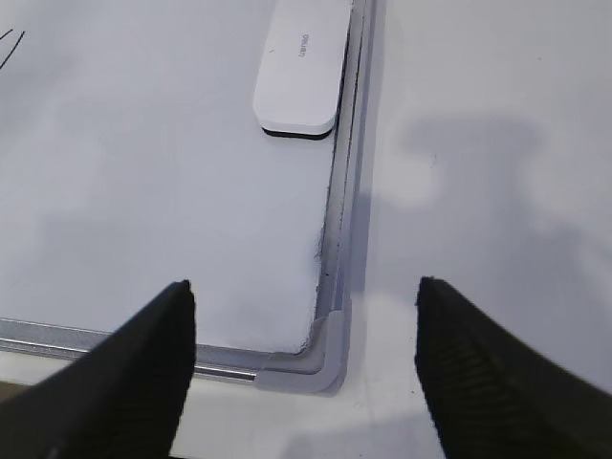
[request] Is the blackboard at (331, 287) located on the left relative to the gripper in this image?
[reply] no
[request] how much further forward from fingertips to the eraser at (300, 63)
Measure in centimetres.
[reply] 26.0 centimetres
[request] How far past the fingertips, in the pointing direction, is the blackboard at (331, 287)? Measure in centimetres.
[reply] 14.6 centimetres
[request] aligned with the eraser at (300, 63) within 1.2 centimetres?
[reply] no
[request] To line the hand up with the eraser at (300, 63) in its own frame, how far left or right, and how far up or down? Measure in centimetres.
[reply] right by 0.3 centimetres and up by 3.0 centimetres
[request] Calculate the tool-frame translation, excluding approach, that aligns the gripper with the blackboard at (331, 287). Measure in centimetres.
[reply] right by 2.0 centimetres and down by 9.0 centimetres
